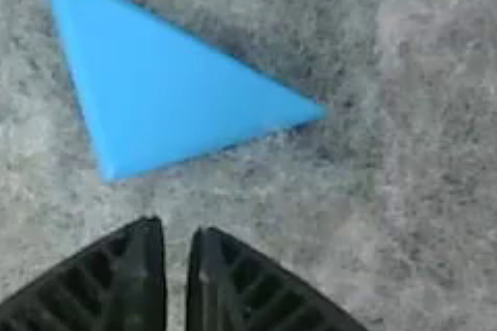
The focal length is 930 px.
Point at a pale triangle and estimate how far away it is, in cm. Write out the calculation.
Pixel: (164, 94)
Opposite edges: (104, 177), (183, 32)
Apparent size = sqrt((183 - 104)**2 + (177 - 32)**2) = 165 px
Actual size ~ 2.4 cm
Distance = focal length * actual size / apparent size = 930 * 2.4 / 165 = 13.5 cm
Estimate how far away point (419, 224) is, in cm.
15.0
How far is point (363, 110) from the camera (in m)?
0.15
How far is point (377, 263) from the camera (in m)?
0.15
